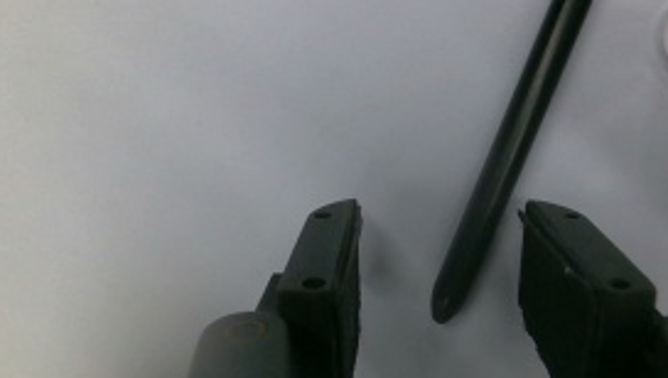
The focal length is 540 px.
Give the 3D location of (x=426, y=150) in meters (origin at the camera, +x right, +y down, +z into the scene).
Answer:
(0.019, -0.008, 0.110)

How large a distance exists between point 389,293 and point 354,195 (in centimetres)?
2.2

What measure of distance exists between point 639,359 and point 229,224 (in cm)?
8.5

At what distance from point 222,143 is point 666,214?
9.4 cm

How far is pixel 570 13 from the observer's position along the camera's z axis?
3.92 inches

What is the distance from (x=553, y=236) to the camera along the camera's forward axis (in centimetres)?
7.8

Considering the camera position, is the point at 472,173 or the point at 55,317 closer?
the point at 472,173

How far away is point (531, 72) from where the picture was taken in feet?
0.335

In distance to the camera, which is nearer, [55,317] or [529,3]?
[529,3]

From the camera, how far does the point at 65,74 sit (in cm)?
12.7

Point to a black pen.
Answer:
(526, 111)

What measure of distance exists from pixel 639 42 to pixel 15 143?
0.451 feet

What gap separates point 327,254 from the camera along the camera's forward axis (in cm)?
7.7

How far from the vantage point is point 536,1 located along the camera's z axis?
0.341 feet

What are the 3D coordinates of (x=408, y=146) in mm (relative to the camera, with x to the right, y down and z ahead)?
(16, -9, 111)

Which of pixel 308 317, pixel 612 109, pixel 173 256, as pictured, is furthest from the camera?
pixel 173 256

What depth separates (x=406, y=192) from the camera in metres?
0.112

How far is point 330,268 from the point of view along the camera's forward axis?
0.073 metres
